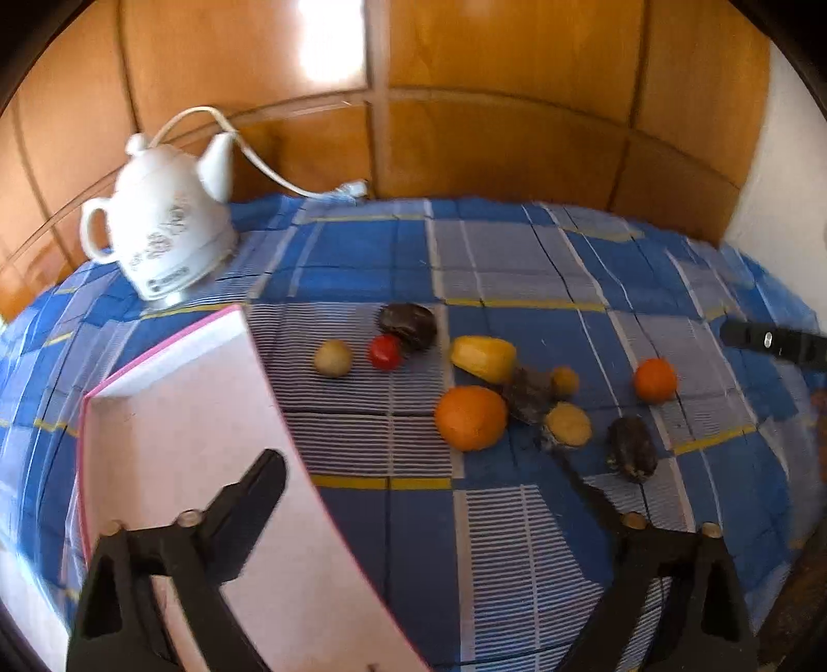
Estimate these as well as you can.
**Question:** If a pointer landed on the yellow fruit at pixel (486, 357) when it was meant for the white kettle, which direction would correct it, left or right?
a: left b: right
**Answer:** a: left

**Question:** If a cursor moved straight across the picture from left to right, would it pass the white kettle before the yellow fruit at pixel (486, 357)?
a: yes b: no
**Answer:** a: yes

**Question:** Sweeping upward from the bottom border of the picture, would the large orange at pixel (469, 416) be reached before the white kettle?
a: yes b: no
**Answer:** a: yes

